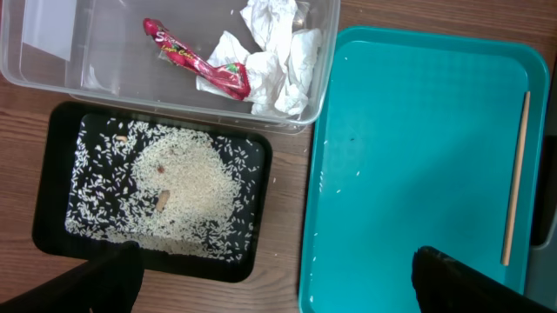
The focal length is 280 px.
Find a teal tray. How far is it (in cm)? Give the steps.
Position in the image: (416, 125)
Endpoints: (311, 166), (534, 191)
Apparent span = √((534 - 311)² + (191 - 166)²) = 224 px
Real span ≈ 30.4 cm
Distance = focal length × real span / apparent span = 280 × 30.4 / 224 = 38.0 cm
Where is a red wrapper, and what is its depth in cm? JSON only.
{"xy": [227, 76], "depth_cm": 34.2}
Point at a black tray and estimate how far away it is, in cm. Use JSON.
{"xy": [57, 243], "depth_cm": 37.0}
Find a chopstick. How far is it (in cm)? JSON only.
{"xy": [511, 214], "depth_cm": 38.4}
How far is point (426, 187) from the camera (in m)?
0.386
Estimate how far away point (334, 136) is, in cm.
38.2
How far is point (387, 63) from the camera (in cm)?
38.2
